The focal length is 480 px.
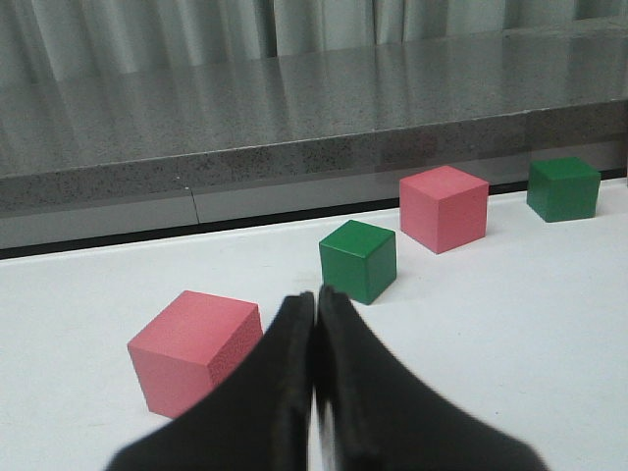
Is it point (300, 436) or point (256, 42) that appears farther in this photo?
point (256, 42)

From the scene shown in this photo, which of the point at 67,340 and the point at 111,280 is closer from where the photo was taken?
the point at 67,340

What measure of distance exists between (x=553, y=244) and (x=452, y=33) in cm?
79.8

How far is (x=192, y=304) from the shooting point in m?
0.331

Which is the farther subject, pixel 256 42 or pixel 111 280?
pixel 256 42

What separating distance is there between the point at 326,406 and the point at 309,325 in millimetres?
17

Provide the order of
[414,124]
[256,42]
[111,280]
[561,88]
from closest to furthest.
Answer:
[111,280] → [414,124] → [561,88] → [256,42]

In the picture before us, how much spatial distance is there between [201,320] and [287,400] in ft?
0.841

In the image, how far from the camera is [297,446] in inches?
2.77

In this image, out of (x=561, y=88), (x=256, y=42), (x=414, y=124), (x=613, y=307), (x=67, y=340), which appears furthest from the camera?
(x=256, y=42)

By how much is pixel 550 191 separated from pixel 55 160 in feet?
1.719

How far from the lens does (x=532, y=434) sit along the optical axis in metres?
0.287

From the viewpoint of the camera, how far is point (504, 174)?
1.821 ft

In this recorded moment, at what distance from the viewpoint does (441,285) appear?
423mm

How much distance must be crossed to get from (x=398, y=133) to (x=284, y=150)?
12.5 cm

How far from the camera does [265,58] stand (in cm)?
109.7

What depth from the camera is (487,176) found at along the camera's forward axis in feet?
1.822

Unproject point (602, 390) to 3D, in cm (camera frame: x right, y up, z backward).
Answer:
(18.4, -11.2, -30.9)

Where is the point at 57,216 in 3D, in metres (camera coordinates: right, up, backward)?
(-0.283, -0.003, -0.534)

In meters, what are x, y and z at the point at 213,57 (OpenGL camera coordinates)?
(-0.232, 0.357, -1.104)

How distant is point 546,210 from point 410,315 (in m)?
0.207

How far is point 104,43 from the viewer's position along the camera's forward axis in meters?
1.065

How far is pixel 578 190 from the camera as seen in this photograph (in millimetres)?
479
